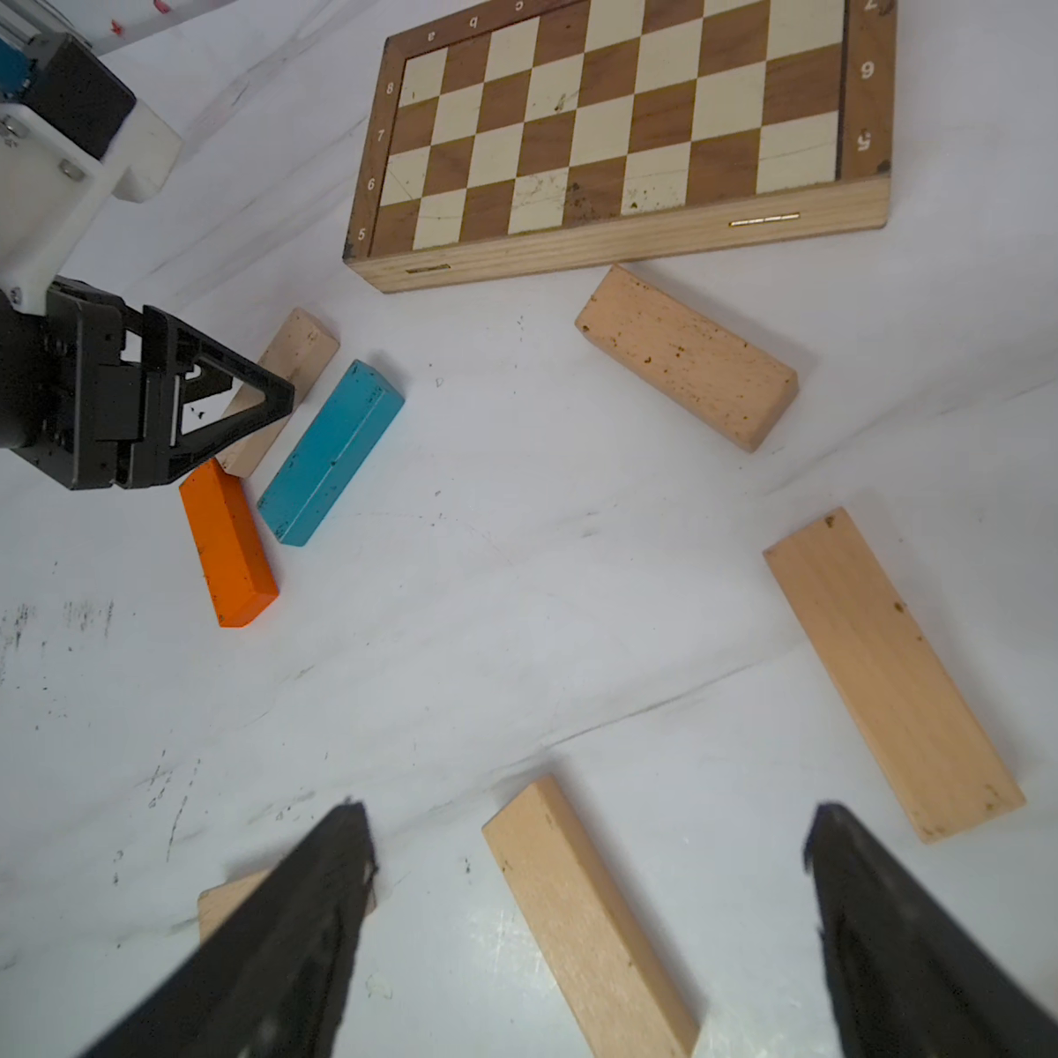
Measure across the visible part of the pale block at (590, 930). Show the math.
Real size ~ 3.4 cm
Edge pixels: (542, 957), (629, 909)
Apparent size = sqrt((629 - 542)**2 + (957 - 909)**2) = 99 px
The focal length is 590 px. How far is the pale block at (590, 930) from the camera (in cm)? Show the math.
Depth = focal length * real size / apparent size = 590 * 3.4 / 99 = 20.3 cm
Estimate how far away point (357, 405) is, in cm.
28.7
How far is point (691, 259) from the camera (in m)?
0.247
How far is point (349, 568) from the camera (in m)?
0.290
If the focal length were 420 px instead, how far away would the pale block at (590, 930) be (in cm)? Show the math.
Depth = focal length * real size / apparent size = 420 * 3.4 / 99 = 14.4 cm
